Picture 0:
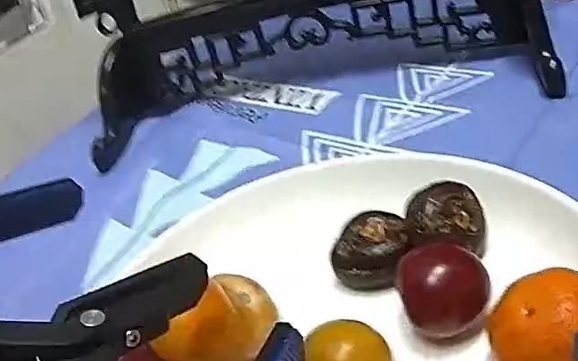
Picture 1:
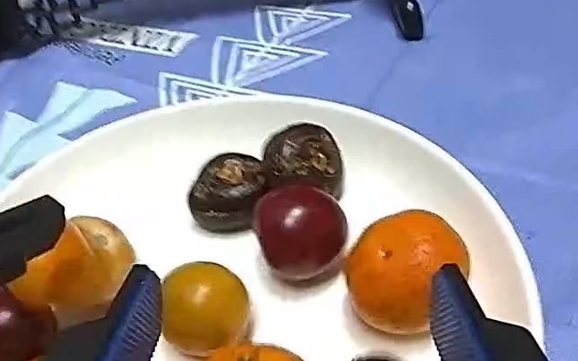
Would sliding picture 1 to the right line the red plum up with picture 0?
yes
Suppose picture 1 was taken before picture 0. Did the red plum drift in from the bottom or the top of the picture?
the top
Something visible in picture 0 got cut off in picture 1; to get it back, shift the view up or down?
up
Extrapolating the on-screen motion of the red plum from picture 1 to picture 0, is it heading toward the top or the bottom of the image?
the bottom
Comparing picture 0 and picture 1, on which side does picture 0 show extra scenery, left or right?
left
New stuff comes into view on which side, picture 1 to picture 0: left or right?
left
